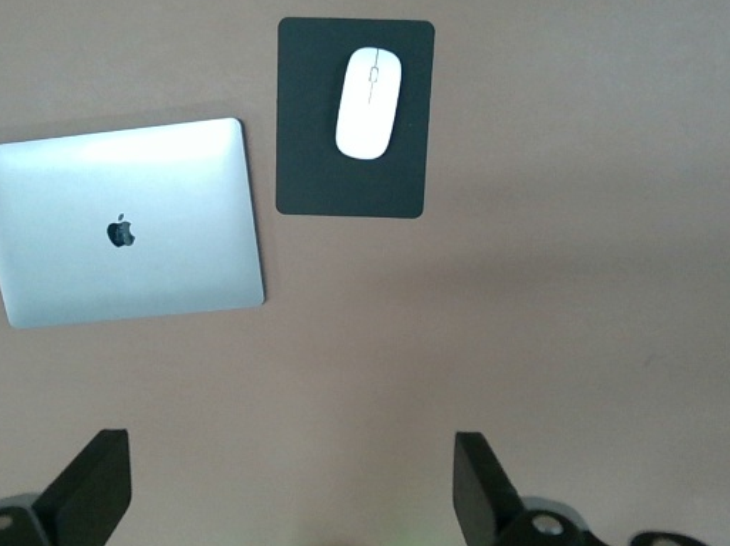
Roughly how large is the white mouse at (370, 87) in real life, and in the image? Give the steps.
Real size ~ 11.3 cm
Edges: (358, 158), (378, 49)
Apparent size = sqrt((378 - 358)**2 + (158 - 49)**2) = 111 px
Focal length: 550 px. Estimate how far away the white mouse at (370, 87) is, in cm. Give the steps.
Depth = focal length * real size / apparent size = 550 * 11.3 / 111 = 56.0 cm
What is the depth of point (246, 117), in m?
0.60
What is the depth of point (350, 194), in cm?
61.6
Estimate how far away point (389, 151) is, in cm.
60.5
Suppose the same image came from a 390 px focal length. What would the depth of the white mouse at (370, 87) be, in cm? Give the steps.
Depth = focal length * real size / apparent size = 390 * 11.3 / 111 = 39.7 cm
